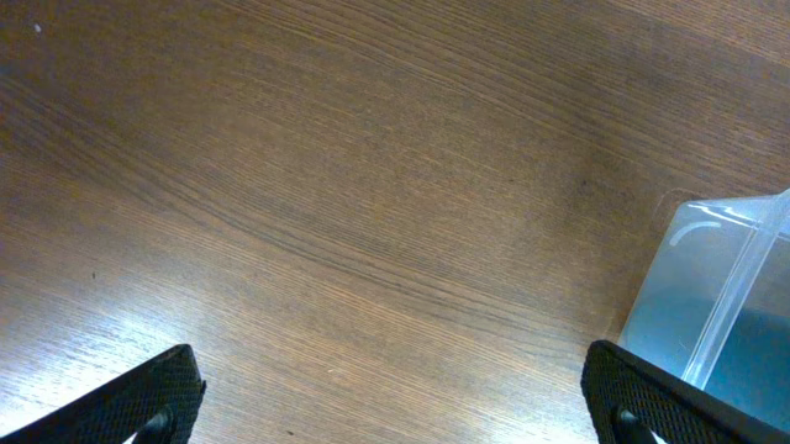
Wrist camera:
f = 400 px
The forward distance from the fingertips along the tool axis to the container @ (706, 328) is 0.093 m.
Seen from the wrist camera, the container is offset from the fingertips by 0.165 m to the right.
